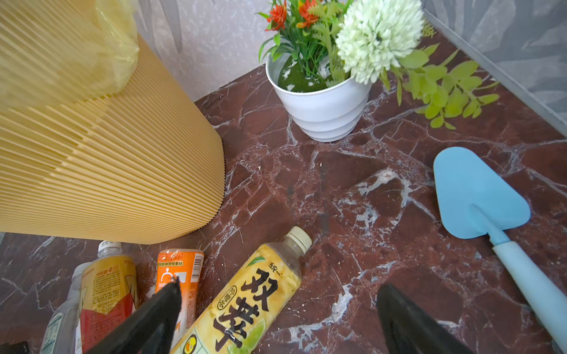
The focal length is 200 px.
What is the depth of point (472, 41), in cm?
33.8
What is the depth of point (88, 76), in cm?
15.4
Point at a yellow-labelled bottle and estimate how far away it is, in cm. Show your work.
Pixel: (229, 328)
Edges: (227, 283), (272, 321)
Size in the image = √((272 - 227)² + (321 - 283)²) = 59 px
Physical size ≈ 5.8 cm
Depth = focal length × physical size / size in the image = 200 × 5.8 / 59 = 19.7 cm
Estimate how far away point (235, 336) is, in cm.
18.3
